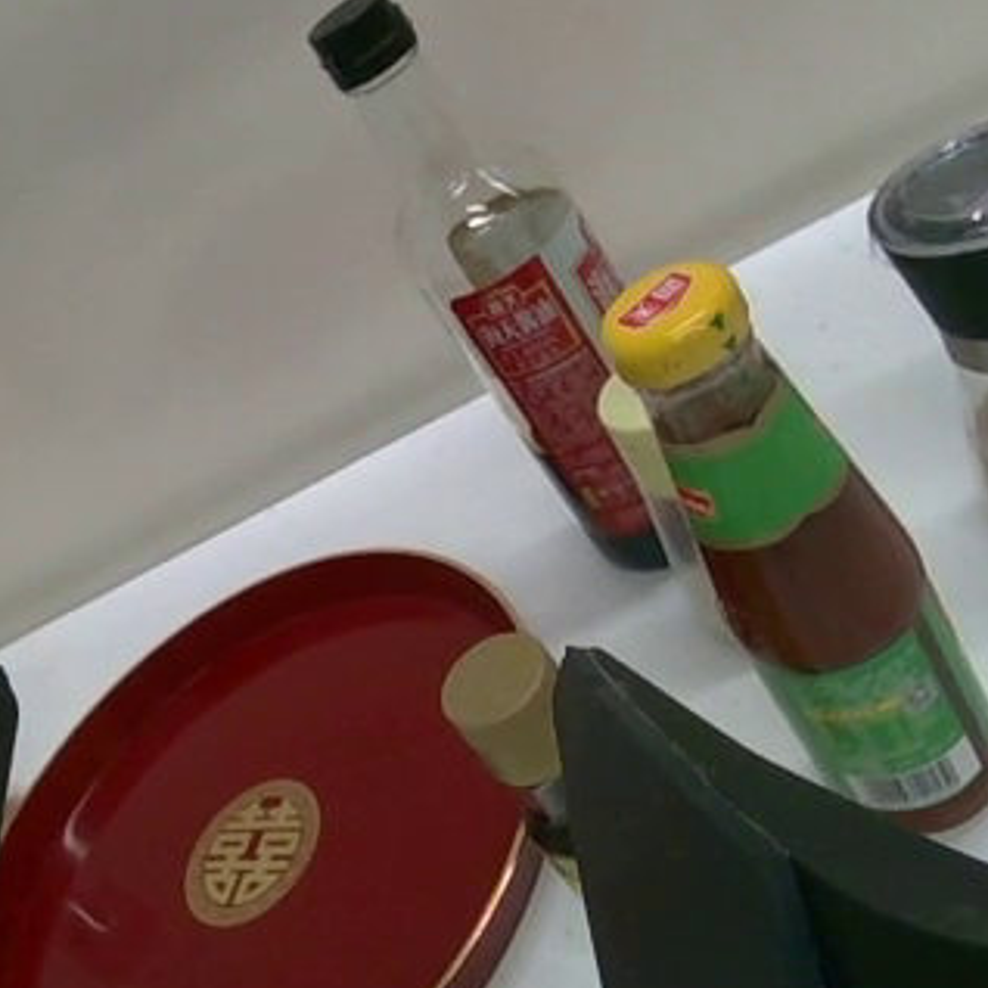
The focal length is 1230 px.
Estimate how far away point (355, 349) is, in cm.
70.5
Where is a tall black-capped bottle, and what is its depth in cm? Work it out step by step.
Pixel: (514, 271)
Opposite edges: (444, 322), (586, 228)
Apparent size = sqrt((586 - 444)^2 + (322 - 228)^2) = 170 px
Physical size ≈ 5.9 cm
Depth = focal length * physical size / apparent size = 1230 * 5.9 / 170 = 42.7 cm
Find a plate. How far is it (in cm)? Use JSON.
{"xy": [265, 877], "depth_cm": 50.5}
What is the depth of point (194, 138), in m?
0.625
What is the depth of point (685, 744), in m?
0.107
